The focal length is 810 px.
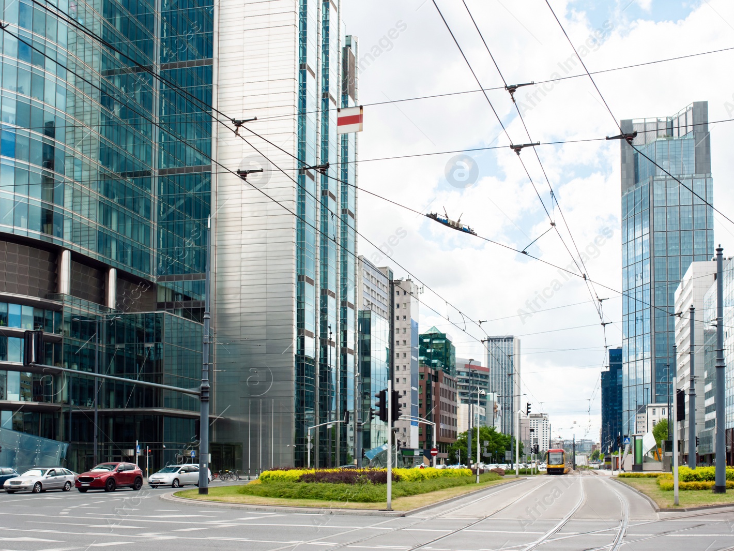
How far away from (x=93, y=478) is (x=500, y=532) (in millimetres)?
26580

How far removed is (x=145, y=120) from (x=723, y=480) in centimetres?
6334

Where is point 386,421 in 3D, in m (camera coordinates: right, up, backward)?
(0.68, -4.97, -27.56)

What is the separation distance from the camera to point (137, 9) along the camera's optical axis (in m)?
79.0

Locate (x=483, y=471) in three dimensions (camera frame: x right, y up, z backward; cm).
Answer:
(1090, -1828, -7574)

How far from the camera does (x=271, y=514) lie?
24.7 metres

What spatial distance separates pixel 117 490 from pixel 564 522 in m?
28.3

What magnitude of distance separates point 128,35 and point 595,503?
6440cm

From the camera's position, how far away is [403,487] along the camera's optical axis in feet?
108

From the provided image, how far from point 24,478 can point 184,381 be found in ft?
114

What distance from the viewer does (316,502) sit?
28124 millimetres

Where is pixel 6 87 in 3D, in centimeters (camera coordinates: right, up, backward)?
(-2640, 1377, -5892)

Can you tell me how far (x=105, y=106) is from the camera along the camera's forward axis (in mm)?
71951

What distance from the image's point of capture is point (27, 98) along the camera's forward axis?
198 feet

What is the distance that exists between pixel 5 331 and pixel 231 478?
923 inches

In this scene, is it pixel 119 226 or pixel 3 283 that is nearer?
pixel 3 283

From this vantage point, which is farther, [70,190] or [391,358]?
[70,190]

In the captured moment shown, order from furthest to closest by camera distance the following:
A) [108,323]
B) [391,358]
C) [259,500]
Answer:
[108,323], [391,358], [259,500]

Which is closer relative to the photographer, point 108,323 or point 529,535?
point 529,535

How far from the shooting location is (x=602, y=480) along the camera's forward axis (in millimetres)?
71844

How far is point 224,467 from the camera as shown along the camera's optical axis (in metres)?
79.7

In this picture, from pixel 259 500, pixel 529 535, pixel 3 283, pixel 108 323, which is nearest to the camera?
pixel 529 535

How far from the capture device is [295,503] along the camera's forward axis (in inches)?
1084
